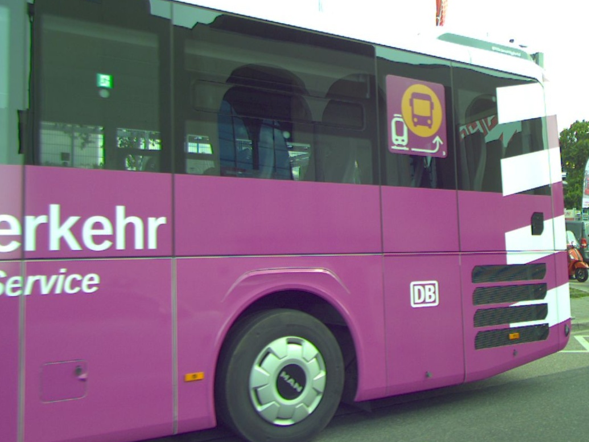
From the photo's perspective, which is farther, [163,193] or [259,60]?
[259,60]

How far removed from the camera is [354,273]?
432 centimetres

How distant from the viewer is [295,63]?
14.2 feet

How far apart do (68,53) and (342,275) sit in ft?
10.5

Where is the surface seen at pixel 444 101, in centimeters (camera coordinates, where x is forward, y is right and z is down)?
(474, 130, -99)

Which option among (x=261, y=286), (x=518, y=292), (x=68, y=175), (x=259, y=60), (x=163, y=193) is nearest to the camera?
(x=68, y=175)

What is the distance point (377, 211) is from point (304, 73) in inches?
48.3

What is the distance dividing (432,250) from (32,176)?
3.01 metres

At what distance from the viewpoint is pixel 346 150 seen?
4.63 metres

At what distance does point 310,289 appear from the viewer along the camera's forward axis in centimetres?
412

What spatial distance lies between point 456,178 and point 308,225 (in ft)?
5.90

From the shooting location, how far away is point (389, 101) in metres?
4.58

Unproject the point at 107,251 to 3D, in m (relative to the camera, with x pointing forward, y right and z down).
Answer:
(3.54, -1.14, 0.18)

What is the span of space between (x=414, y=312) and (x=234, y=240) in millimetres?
1641

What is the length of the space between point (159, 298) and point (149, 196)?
2.05 feet

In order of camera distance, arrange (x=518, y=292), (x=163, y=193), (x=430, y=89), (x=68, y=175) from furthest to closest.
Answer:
1. (x=518, y=292)
2. (x=430, y=89)
3. (x=163, y=193)
4. (x=68, y=175)

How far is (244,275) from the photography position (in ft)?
12.8

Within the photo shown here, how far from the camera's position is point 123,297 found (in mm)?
3538

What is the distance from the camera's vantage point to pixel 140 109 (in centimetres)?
585

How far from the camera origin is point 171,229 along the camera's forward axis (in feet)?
12.2

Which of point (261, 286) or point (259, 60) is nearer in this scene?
point (261, 286)

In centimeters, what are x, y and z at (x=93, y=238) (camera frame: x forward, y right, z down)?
(352, -121, 10)

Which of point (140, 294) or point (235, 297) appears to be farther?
point (235, 297)
